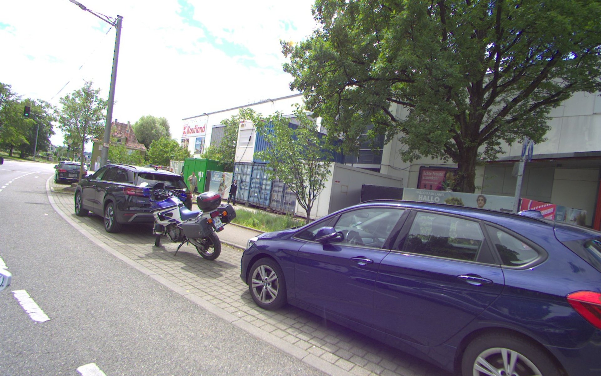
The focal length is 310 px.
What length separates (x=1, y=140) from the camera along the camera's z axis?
76.9 metres

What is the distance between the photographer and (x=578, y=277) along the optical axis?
2.22 m

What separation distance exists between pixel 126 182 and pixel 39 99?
12.8 metres

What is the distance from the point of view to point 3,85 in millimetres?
68889

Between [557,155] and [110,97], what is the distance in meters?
23.4

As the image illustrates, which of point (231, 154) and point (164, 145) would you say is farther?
point (164, 145)

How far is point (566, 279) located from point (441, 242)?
1477mm

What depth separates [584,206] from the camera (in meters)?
17.0

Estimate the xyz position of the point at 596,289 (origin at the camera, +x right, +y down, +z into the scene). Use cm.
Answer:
(204, 62, 214)

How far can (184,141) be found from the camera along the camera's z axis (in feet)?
180

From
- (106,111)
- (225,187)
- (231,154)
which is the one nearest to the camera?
(106,111)

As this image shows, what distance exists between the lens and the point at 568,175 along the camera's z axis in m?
17.6

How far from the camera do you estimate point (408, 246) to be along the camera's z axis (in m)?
3.02

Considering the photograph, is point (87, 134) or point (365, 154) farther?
point (365, 154)

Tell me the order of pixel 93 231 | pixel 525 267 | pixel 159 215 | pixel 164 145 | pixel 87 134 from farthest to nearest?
pixel 164 145
pixel 87 134
pixel 93 231
pixel 159 215
pixel 525 267

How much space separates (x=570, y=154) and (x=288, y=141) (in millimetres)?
15660

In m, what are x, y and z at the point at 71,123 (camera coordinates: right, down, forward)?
(-12.56, -3.84, 16.86)

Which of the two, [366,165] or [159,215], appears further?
[366,165]

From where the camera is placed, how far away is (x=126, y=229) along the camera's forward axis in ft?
26.5

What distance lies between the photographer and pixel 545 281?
230 centimetres

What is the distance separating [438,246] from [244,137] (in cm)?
1900

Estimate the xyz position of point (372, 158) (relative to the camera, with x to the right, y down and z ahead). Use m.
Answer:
(5.60, -2.86, 24.40)

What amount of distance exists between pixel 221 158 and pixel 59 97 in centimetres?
1166
